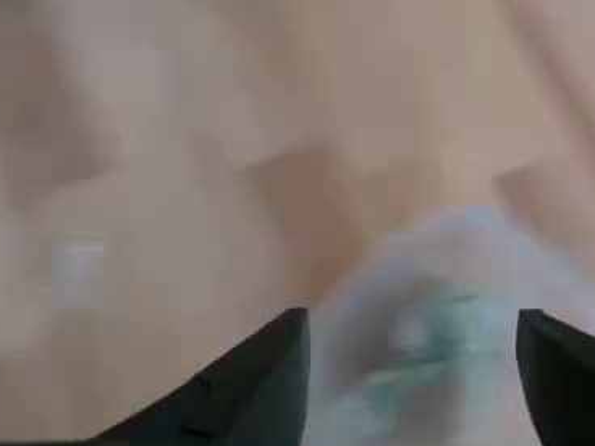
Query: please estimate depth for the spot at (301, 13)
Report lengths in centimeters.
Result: 22.7cm
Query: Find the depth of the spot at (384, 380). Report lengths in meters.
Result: 0.192m
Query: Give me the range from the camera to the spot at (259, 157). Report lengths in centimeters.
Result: 21.4cm
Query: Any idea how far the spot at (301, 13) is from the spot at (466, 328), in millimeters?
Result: 148mm
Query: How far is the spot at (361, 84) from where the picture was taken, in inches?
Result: 8.6in
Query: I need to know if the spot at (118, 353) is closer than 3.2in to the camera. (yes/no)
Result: no
